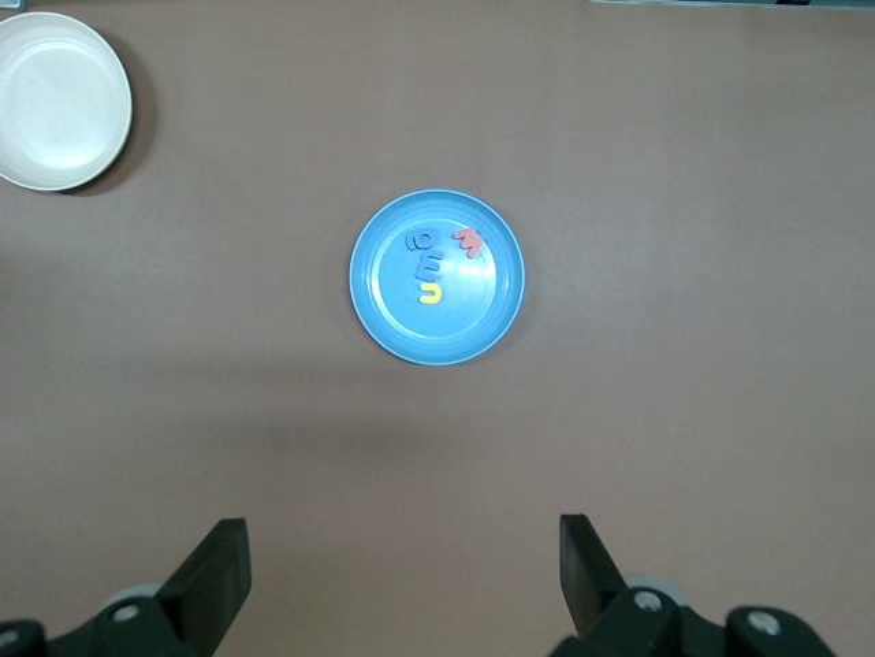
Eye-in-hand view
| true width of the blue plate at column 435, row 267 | 20 cm |
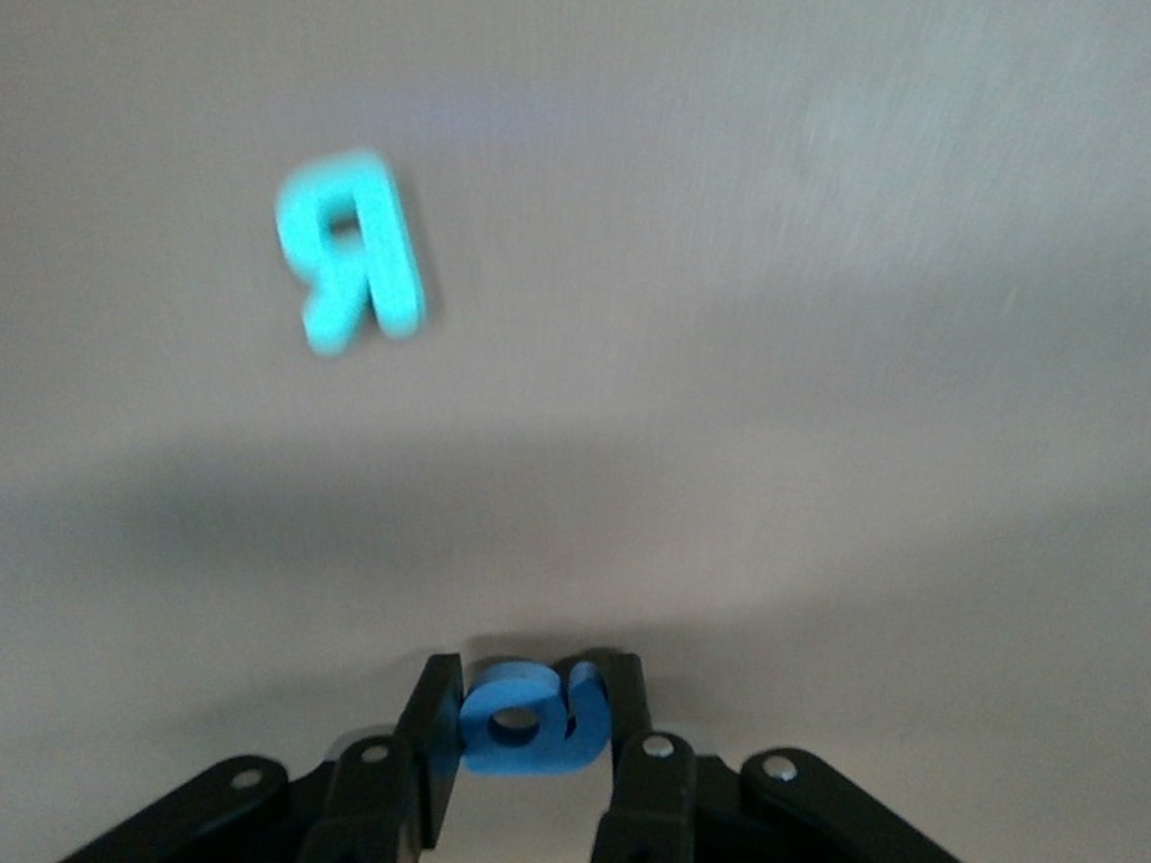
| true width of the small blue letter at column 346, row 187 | 3 cm |
